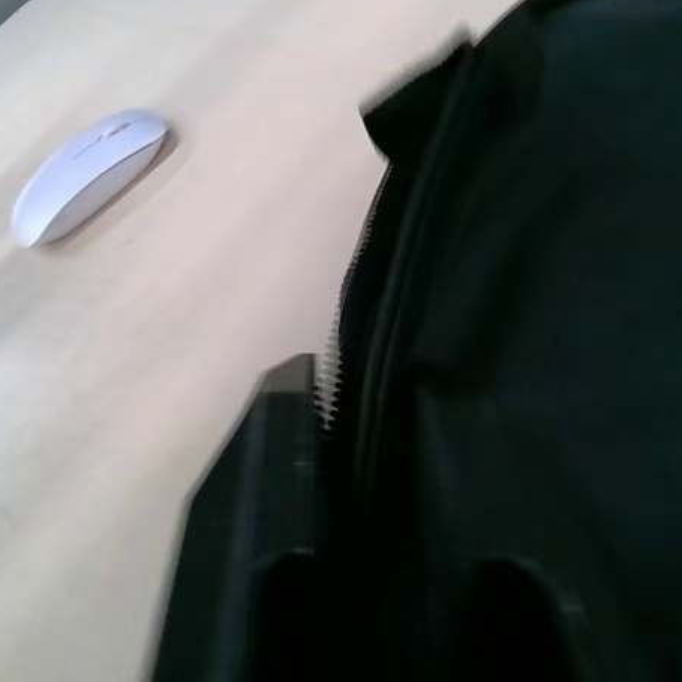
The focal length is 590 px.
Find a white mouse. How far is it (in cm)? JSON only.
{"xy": [87, 177], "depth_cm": 32.6}
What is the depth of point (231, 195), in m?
0.278
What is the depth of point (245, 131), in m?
0.303
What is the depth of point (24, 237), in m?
0.324
